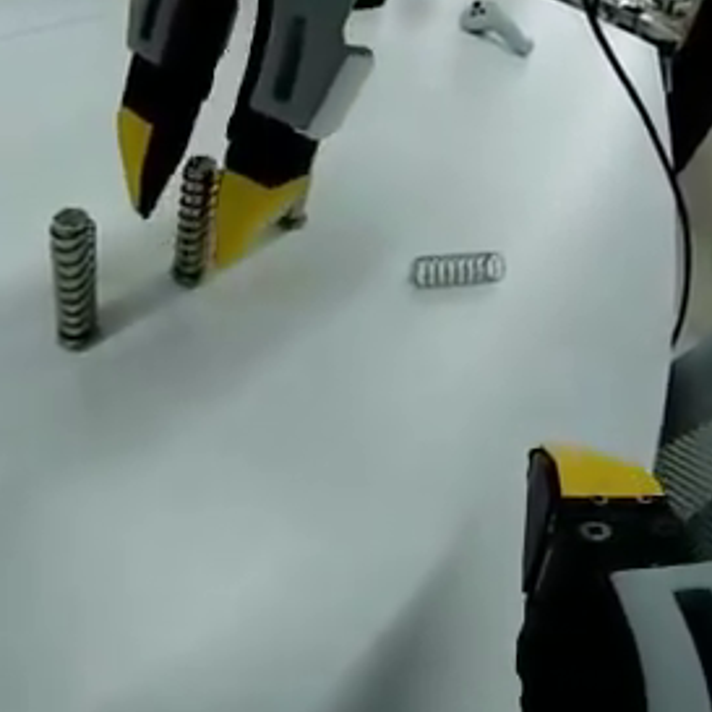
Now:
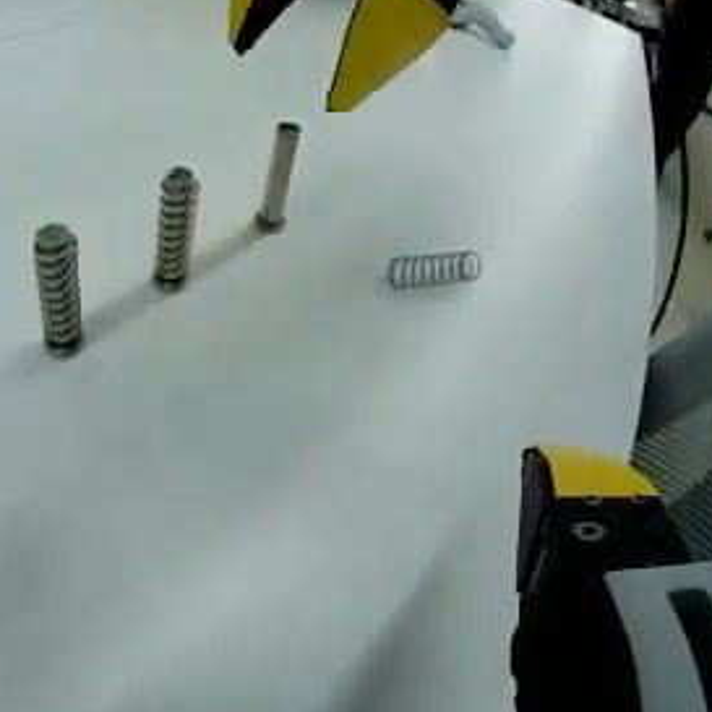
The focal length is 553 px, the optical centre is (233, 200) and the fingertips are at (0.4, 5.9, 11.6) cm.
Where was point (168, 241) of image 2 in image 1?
[187, 232]
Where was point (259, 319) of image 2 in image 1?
[279, 316]
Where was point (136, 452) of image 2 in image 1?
[150, 449]
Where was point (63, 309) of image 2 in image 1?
[78, 298]
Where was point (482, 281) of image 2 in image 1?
[505, 283]
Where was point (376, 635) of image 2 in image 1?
[382, 633]
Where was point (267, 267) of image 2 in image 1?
[287, 264]
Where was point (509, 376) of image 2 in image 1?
[532, 378]
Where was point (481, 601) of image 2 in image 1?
[491, 603]
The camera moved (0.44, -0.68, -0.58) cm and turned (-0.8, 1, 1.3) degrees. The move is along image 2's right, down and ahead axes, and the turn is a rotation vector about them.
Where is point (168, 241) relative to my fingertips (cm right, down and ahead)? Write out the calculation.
In image 1: (187, 232)
Lens distortion: small
Without the rotation = (187, 232) rotated by (0.8, -1, -1.3) degrees = (178, 225)
Parallax in y = 225 - 241 = -16 px
Pixels from centre = 225 - 200 = 25 px
Depth = (focal length * move down - pixels from centre * move ahead) / parallax = (553 * (-0.68) - 25 * (-0.58)) / (-16) = (-376.04 - (-14.5)) / (-16) = -361.54 / (-16) = 22.6 cm
Right of the camera = (x - centre x) * depth / focal length = (168 - 233) * 22.6 / 553 = -2.7 cm
Down from the camera = (y - centre y) * depth / focal length = (241 - 200) * 22.6 / 553 = 1.7 cm
From the fingertips = (right, down, depth) - fingertips = (-2.7, 1.7, 22.6) - (0.4, 5.9, 11.6) = (-3.1, -4.2, 11.0) cm
Between the fingers? no
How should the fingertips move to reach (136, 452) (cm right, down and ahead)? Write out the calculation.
In image 1: (150, 449)
Lens distortion: too large to triangulate
Estimated depth ~ 17.7 cm
Right of the camera ~ -3.4 cm
Down from the camera ~ 8.8 cm
From the fingertips = (right, down, depth) - fingertips = (-3.4, 8.8, 17.7) - (0.4, 5.9, 11.6) = (-3.8, 2.9, 6.1) cm
Between the fingers? no
